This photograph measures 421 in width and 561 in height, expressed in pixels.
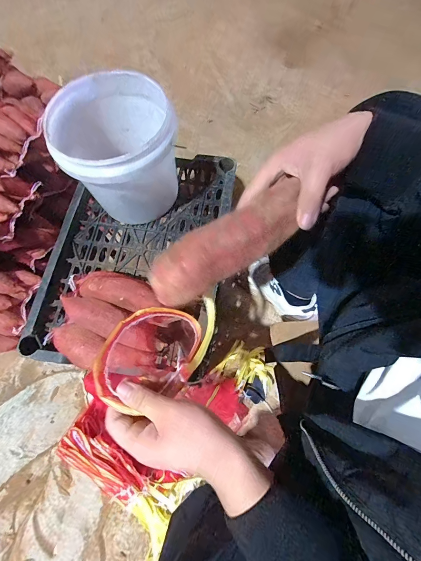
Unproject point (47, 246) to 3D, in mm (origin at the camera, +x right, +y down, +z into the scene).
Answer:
(-437, -90, 716)

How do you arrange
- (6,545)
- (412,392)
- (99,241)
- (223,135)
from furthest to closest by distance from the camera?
(223,135) → (6,545) → (99,241) → (412,392)

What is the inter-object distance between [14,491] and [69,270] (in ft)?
1.988

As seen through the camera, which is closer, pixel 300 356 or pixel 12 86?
pixel 300 356

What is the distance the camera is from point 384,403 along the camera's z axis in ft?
0.955

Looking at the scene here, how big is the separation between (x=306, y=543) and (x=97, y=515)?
0.636 meters

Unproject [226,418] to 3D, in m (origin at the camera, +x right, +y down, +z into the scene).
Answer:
(0.038, 0.320, 0.620)

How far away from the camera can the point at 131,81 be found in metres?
0.458

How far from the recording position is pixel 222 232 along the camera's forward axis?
0.888 feet

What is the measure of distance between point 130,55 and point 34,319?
1191 mm

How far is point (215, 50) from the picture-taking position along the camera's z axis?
1273mm

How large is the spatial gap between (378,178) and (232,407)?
550 mm

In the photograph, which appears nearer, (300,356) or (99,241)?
(300,356)

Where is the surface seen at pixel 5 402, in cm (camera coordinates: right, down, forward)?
(-57.5, 34.0, 74.7)

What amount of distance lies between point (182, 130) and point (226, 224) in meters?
0.911

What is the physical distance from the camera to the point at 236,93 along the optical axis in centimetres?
109.3

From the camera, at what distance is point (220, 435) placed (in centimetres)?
26.7

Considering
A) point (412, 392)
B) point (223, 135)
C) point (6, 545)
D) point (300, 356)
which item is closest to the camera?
point (412, 392)

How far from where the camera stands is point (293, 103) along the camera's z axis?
3.574ft

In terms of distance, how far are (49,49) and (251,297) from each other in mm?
1572

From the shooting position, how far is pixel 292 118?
1032mm

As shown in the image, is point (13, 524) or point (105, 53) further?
point (105, 53)

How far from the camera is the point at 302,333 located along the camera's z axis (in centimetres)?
57.8
